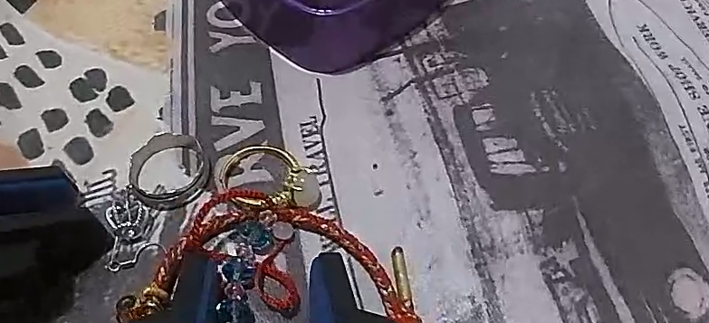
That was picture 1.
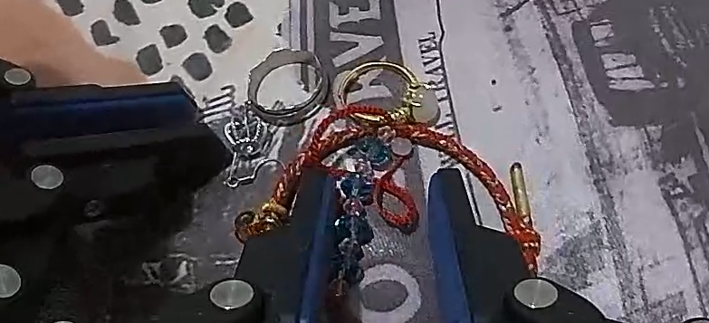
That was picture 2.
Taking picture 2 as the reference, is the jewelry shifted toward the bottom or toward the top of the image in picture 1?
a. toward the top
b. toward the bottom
b

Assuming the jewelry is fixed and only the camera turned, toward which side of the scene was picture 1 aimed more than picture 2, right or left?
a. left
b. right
b

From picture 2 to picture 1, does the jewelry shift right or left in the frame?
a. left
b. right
a

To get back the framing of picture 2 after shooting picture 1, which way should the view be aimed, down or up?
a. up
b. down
b

